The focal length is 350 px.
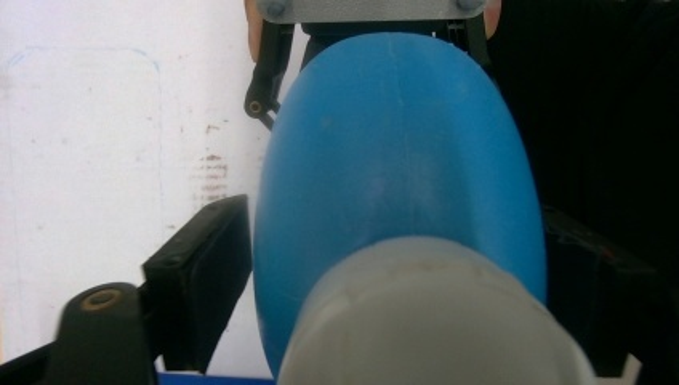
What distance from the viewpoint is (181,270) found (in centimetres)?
6.8

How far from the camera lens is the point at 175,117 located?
0.392 metres

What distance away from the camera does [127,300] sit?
0.214ft

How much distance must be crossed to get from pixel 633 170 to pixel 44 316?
2.268ft

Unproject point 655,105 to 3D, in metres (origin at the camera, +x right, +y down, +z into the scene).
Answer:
(0.317, -0.088, 0.347)

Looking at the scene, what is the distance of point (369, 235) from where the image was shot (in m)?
0.065

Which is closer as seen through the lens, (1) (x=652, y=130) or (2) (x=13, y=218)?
(1) (x=652, y=130)

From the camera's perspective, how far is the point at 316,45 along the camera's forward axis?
0.142m

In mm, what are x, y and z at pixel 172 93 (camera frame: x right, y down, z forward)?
(-189, -112, 390)

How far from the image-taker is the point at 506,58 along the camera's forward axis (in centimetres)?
45.4

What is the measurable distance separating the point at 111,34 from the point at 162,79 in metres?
0.075

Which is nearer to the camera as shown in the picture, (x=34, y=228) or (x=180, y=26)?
(x=180, y=26)

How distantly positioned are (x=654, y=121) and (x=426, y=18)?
0.355 m

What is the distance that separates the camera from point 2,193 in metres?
0.409

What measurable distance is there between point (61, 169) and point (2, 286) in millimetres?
166

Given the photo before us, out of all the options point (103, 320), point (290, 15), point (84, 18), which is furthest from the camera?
point (84, 18)

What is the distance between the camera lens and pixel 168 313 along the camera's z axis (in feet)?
0.230
